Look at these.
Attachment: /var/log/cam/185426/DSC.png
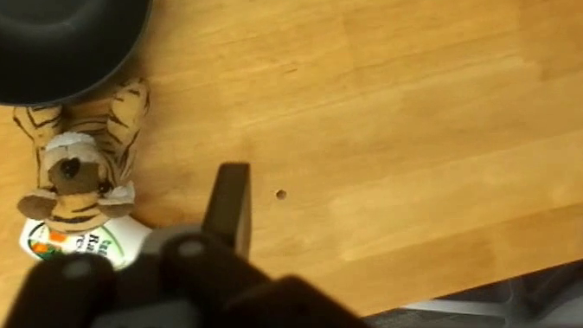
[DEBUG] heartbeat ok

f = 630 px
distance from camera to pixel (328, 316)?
9.2cm
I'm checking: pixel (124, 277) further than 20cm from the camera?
No
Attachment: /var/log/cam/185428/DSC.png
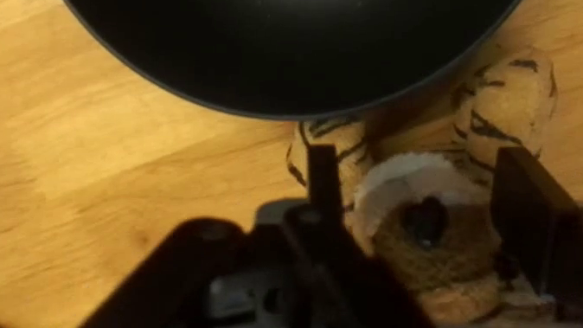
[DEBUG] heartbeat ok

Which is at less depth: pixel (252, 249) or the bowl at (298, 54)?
Pixel (252, 249)
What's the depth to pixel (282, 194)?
27.8cm
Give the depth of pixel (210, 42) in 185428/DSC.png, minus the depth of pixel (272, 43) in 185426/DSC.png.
-25.9cm
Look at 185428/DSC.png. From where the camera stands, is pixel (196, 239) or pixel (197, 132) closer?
Pixel (196, 239)
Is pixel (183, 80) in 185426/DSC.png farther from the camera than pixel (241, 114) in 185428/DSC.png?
Yes
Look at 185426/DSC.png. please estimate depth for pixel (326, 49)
50.2cm
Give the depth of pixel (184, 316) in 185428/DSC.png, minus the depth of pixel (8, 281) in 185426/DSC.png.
-44.6cm
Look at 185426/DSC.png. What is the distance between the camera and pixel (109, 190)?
40.9cm
